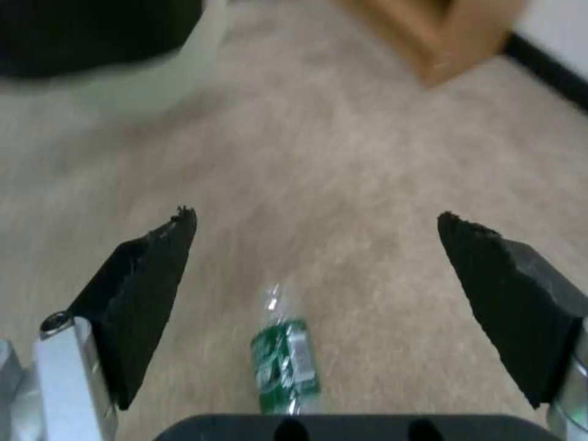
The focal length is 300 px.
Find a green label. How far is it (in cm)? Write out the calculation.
Pixel: (286, 377)
Edges: (254, 373), (313, 361)
Apparent span = √((313 − 254)² + (373 − 361)²) = 60 px
True span ≈ 5.3 cm
Depth = focal length × true span / apparent span = 300 × 5.3 / 60 = 26.5 cm
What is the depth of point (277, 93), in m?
0.52
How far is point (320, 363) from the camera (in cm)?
31.5
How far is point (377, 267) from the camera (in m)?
0.38
